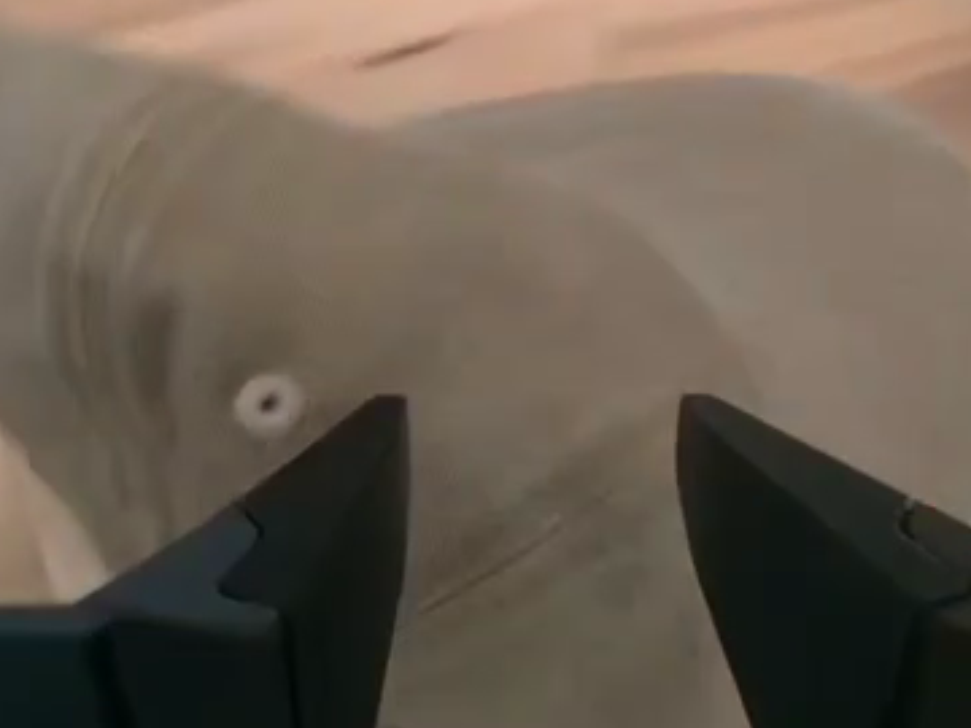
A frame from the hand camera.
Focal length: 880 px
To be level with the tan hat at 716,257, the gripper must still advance 9 cm.
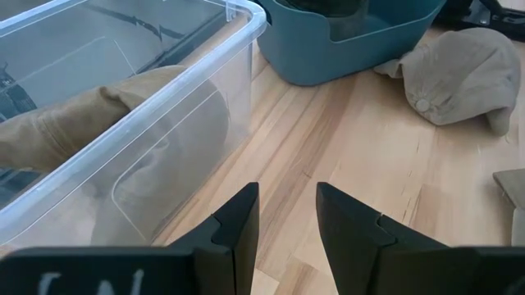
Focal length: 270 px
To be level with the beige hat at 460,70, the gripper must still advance 26 cm.
